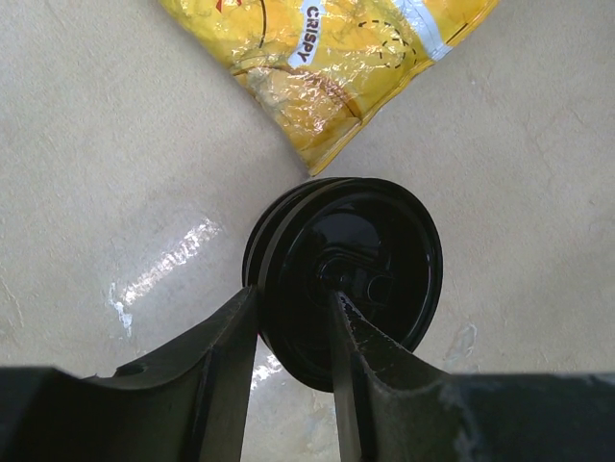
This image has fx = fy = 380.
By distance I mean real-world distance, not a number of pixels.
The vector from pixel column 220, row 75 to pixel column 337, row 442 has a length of 0.214 m.
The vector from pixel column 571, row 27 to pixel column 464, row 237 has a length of 0.122 m.
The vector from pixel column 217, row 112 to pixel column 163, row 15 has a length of 0.050 m.
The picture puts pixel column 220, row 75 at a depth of 0.182 m.
